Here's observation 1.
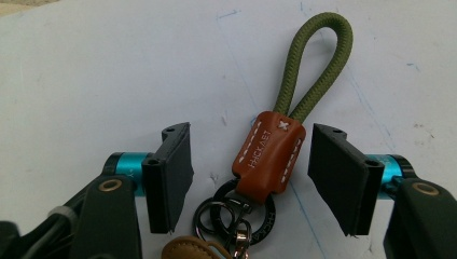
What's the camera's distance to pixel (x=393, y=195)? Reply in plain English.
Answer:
Roughly 6.9 cm.
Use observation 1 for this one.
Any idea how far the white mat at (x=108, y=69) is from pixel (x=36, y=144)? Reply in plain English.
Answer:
Around 5.1 cm.
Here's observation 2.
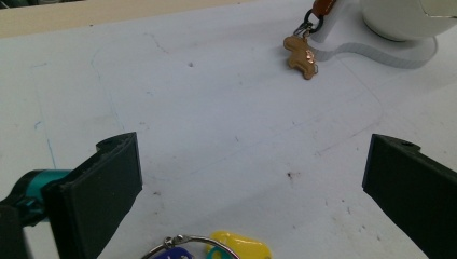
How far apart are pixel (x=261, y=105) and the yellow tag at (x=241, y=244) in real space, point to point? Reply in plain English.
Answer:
13.6 cm
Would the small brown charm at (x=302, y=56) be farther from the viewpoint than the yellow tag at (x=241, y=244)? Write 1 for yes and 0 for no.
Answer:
1
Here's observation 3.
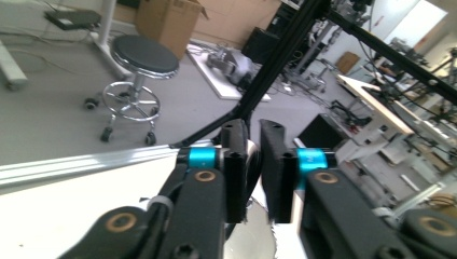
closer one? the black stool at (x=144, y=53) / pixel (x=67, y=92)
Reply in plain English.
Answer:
I'd say the black stool at (x=144, y=53).
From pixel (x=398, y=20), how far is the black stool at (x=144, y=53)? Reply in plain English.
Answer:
Straight line: 503.1 cm.
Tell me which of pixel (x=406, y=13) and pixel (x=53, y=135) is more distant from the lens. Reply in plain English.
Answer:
Pixel (x=406, y=13) sits farther back.
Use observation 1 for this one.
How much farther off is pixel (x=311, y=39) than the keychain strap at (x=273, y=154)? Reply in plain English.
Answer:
Looks like 3.3 cm.
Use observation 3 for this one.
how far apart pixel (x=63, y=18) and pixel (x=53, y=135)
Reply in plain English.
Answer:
I'd say 111.9 cm.
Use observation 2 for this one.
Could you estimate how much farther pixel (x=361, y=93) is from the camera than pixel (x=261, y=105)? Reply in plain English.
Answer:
3.9 cm farther.
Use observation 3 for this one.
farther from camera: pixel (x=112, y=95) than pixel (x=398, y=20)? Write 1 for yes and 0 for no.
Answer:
0
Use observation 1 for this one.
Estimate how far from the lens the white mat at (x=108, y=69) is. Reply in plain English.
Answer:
About 12.8 cm from the camera.
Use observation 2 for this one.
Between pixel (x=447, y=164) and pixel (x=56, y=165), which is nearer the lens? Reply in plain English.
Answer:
The nearer one is pixel (x=56, y=165).
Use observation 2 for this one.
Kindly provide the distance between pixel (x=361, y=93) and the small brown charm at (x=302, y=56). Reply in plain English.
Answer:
Just about 8.6 cm.
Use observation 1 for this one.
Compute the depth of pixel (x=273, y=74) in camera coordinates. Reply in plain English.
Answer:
The camera is 12.6 cm from pixel (x=273, y=74).
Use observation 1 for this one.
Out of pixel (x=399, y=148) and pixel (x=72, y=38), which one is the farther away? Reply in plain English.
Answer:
Pixel (x=72, y=38) is farther.
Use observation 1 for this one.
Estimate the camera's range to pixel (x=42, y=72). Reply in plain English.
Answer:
Depth: 12.8 cm.
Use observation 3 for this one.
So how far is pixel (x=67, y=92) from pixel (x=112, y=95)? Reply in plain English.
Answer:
26.6 cm or so.
